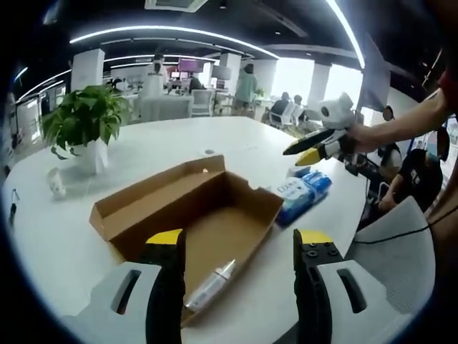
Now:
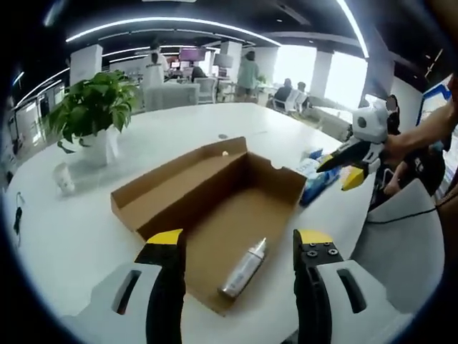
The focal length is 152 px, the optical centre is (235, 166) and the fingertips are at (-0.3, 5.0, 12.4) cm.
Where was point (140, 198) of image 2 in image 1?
[122, 210]
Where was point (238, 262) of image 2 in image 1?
[203, 281]
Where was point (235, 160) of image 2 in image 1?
[211, 179]
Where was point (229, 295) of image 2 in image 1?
[192, 310]
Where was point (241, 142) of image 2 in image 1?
[220, 160]
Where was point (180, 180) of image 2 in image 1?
[160, 195]
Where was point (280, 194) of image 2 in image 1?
[256, 215]
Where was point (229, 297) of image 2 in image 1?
[192, 311]
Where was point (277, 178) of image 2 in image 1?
[254, 199]
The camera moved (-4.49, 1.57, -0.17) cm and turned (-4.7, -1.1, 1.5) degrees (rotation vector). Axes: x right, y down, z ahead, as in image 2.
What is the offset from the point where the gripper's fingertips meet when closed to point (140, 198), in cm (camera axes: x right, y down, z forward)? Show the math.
Same point in image 1: (122, 210)
Lens distortion: too large to triangulate
Depth ≈ 28.4 cm
Right of the camera ≈ -21.1 cm
Down from the camera ≈ 7.2 cm
From the fingertips = (right, down, depth) - fingertips = (-21.1, 7.2, 28.4) - (-0.3, 5.0, 12.4) = (-20.8, 2.2, 16.0) cm
Between the fingers? no
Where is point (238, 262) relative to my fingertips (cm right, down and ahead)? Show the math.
Same point in image 1: (203, 281)
Lens distortion: too large to triangulate
Depth ≈ 21.9 cm
Right of the camera ≈ 0.5 cm
Down from the camera ≈ 16.2 cm
From the fingertips = (right, down, depth) - fingertips = (0.5, 16.2, 21.9) - (-0.3, 5.0, 12.4) = (0.8, 11.2, 9.5) cm
Between the fingers? no
